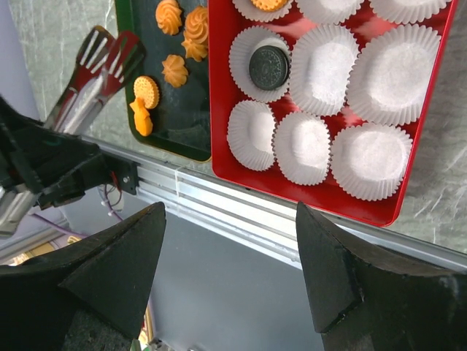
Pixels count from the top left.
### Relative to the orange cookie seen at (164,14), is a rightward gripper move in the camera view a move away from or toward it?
away from

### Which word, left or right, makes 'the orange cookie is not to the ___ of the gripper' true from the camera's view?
right

